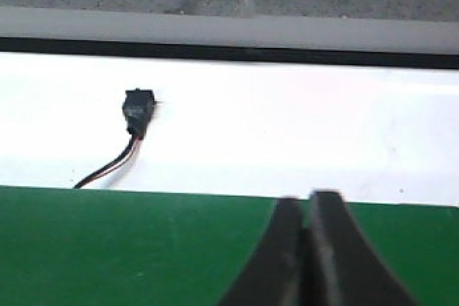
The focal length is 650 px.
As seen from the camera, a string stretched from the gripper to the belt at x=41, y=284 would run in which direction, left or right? left
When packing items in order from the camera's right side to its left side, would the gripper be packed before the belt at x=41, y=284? yes
